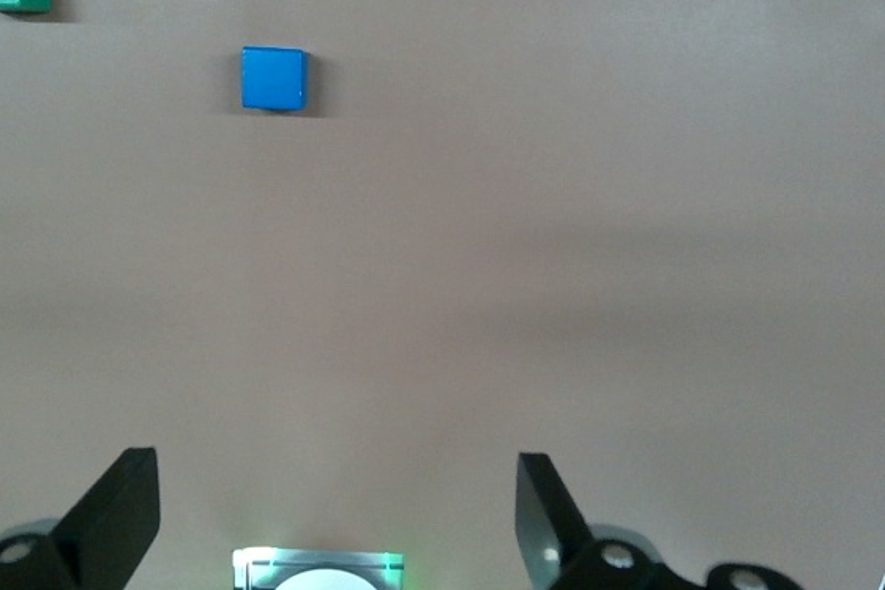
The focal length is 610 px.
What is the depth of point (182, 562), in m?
0.694
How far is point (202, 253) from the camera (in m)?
0.598
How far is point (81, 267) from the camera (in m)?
0.599
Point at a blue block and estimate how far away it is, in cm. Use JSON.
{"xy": [273, 71], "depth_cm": 49.9}
